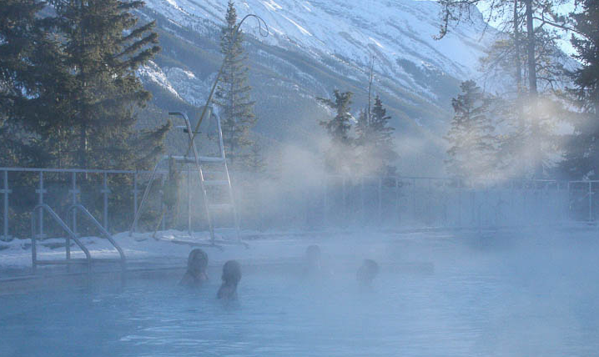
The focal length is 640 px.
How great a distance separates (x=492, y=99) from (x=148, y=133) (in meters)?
14.4

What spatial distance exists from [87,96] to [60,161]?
9.28 feet

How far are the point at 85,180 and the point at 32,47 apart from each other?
20.0 feet

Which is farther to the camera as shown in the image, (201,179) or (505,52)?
(505,52)

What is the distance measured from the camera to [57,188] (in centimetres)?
1044

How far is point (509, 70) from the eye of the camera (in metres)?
25.3

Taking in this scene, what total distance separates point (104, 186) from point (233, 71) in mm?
26498

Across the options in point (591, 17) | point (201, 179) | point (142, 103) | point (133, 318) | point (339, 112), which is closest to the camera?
point (133, 318)

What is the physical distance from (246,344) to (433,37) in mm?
18990

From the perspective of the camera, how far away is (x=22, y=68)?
49.6 feet

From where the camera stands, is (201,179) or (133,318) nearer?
(133,318)

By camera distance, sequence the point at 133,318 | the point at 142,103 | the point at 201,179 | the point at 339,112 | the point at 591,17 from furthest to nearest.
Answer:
the point at 339,112, the point at 591,17, the point at 142,103, the point at 201,179, the point at 133,318

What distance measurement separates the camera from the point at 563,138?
25926 millimetres

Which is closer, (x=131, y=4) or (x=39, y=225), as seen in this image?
(x=39, y=225)

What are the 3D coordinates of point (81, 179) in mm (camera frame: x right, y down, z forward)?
(-3757, 21, 10941)

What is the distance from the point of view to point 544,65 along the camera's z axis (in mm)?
24917

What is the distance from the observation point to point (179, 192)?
1119 cm

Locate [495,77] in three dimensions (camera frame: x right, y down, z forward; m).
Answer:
(7.11, -3.69, 23.67)

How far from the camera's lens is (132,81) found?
19.5m

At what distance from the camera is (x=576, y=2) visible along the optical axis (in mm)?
23350

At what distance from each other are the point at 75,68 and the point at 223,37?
1598 centimetres

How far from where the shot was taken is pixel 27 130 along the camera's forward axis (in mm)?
15956

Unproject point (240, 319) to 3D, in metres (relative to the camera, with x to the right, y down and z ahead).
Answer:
(-0.61, 1.46, 6.60)
